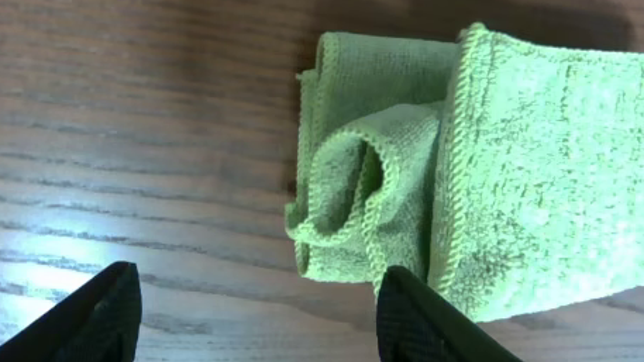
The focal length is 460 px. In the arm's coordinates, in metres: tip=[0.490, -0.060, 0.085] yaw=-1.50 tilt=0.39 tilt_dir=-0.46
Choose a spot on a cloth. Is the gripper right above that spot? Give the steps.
Cloth: pixel (508, 189)
Spot straight below the gripper: (206, 181)
Gap right in the picture: about 0.099 m
Gap up in the picture: about 0.004 m
Picture right, in the arm's axes = (cos(yaw), sin(yaw)) = (cos(-1.50), sin(-1.50)) = (0.071, -0.997)
Picture up, in the arm's axes = (-sin(yaw), cos(yaw)) = (0.997, 0.071)
Move = gap right * picture right + gap up * picture up = 0.099 * (0.071, -0.997) + 0.004 * (0.997, 0.071) = (0.011, -0.098) m
Goal = tip + move = (0.490, -0.060) + (0.011, -0.098) = (0.501, -0.158) m
Distance to move = sqrt(0.011^2 + (-0.098)^2) = 0.099 m
Lined up (within 0.02 m)? 0.099 >= 0.02, so no
